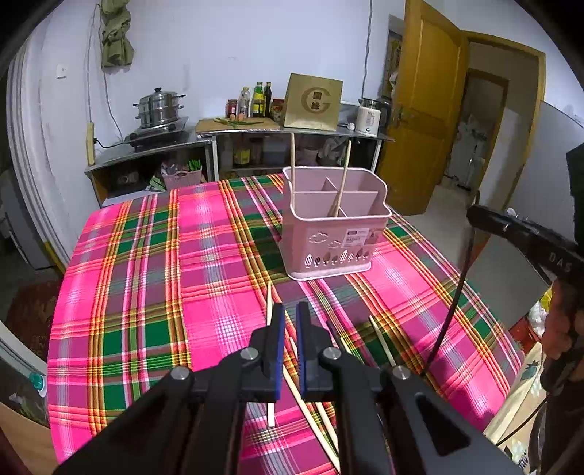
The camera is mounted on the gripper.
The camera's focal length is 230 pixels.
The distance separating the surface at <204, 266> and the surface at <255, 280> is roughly 89 mm.
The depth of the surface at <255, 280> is 332 mm.
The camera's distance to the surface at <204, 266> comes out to 342 mm.
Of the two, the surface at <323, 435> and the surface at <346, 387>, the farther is the surface at <323, 435>.
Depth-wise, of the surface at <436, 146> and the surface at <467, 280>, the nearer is the surface at <467, 280>.
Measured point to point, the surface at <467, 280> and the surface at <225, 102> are 1567 mm apart.
